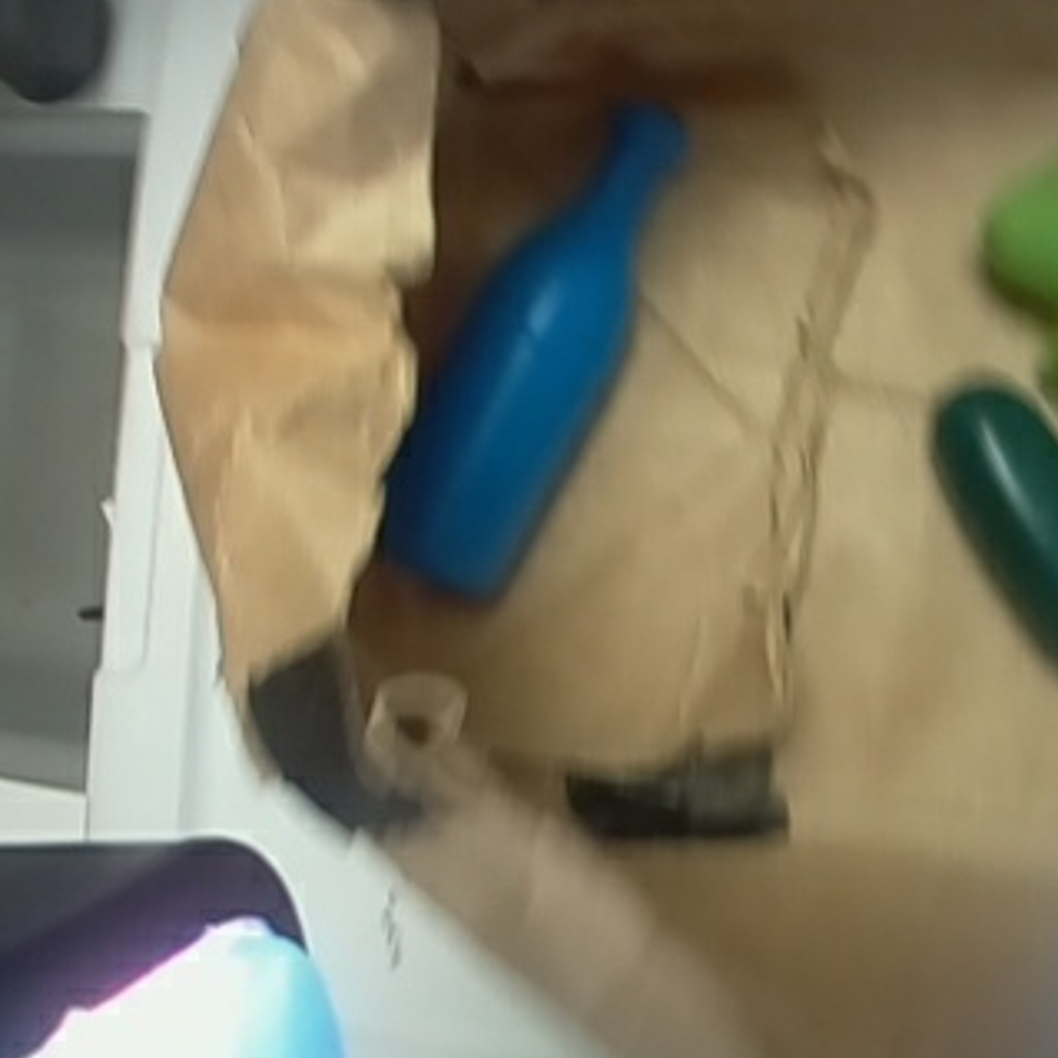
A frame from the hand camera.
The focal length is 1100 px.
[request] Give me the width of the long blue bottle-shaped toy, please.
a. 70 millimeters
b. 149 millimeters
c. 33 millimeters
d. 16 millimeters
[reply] c.
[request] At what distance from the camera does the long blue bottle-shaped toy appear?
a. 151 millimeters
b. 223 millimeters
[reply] b.
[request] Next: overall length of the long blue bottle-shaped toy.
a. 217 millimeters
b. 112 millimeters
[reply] b.
